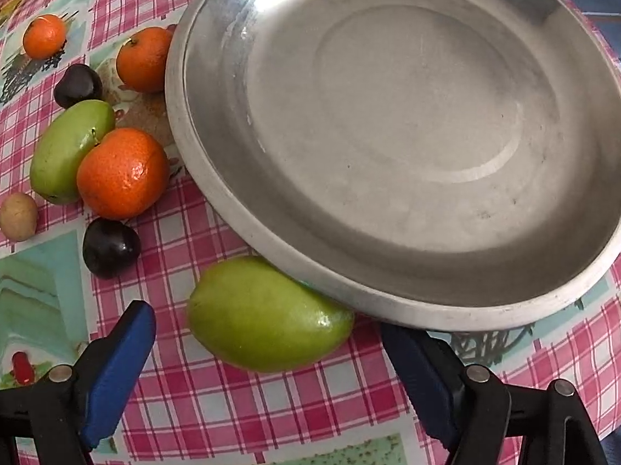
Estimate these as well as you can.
Does the green mango stretch wider than 2.4 inches?
A. Yes
B. No
-> B.
Work out how far the wide metal plate at (405, 102) is from the green mango at (267, 316).
A. 9.1 inches
B. 4.5 inches
C. 1.1 inches
D. 2.2 inches
-> B.
Camera-to-wide metal plate range?
A. 5.5 inches
B. 3.1 inches
C. 18.2 inches
D. 10.1 inches
-> A.
